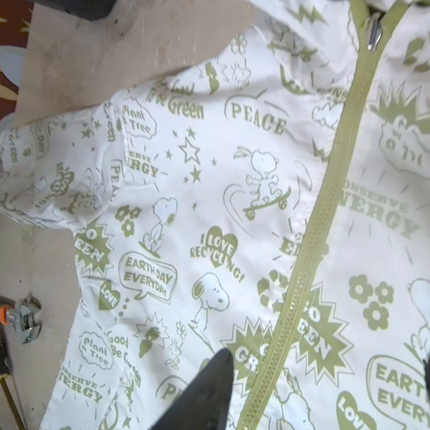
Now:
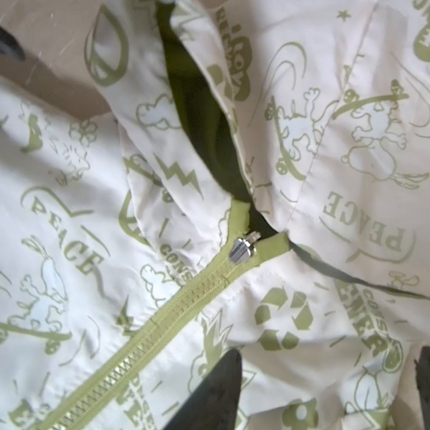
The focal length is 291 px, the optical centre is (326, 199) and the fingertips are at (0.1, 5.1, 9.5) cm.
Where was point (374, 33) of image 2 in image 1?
out of view
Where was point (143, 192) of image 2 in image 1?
[289, 60]
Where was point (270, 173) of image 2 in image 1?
out of view
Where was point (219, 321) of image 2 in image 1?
[382, 92]
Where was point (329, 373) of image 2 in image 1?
out of view
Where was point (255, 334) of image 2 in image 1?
[408, 70]
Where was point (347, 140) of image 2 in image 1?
out of view
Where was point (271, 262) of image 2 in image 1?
[399, 26]
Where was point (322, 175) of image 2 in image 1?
out of view
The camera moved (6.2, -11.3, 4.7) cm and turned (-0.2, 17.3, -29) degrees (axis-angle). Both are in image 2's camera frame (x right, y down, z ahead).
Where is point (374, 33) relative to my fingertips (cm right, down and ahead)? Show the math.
In image 1: out of view, so can't triangulate
Depth by eye ≈ 15.5 cm
Right of the camera ≈ 2.5 cm
Down from the camera ≈ -8.2 cm
Offset = (right, down, depth) − fingertips = (2.5, -8.2, 15.5) − (0.1, 5.1, 9.5) = (2.4, -13.3, 6.0) cm
Between the fingers? no
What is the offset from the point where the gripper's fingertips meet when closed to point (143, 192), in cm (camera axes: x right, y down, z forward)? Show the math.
In image 1: (289, 60)
Lens distortion: small
With the camera's turn undone = (289, 60) rotated by (0.2, -17.3, 29) degrees = (277, 29)
Disparity in y = 29 − 192 = -163 px
Pixels from centre = 29 − 199 = -170 px
Depth = (focal length × move down − pixels from centre × move ahead) ÷ disparity = (291 × (-11.3) − (-170) × 4.7) ÷ (-163) = (-3288.3 − (-799)) ÷ (-163) = -2489.3 ÷ (-163) = 15.3 cm
Right of the camera = (x − centre x) × depth ÷ focal length = (143 − 326) × 15.3 ÷ 291 = -9.6 cm
Down from the camera = (y − centre y) × depth ÷ focal length = (192 − 199) × 15.3 ÷ 291 = -0.4 cm
Offset = (right, down, depth) − fingertips = (-9.6, -0.4, 15.3) − (0.1, 5.1, 9.5) = (-9.7, -5.5, 5.8) cm
Between the fingers? no
